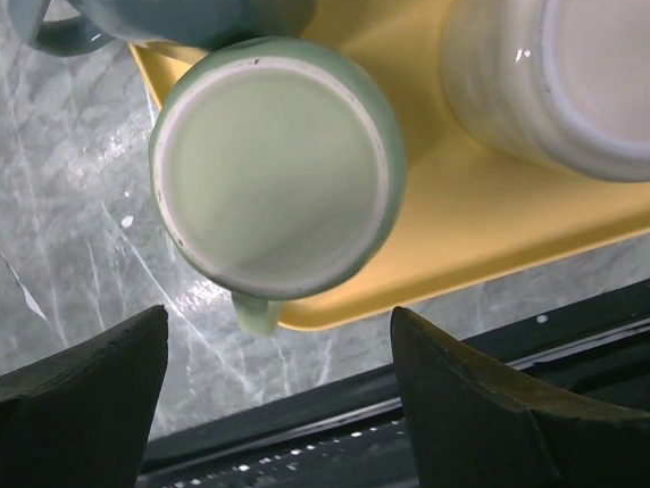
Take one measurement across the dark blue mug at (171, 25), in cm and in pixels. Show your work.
Real span ≈ 10.8 cm
Edges: (14, 25), (307, 25)
Span in the image = 307 - 14 = 293 px
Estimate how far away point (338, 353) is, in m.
0.255
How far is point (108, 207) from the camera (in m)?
0.242
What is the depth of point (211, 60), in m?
0.126
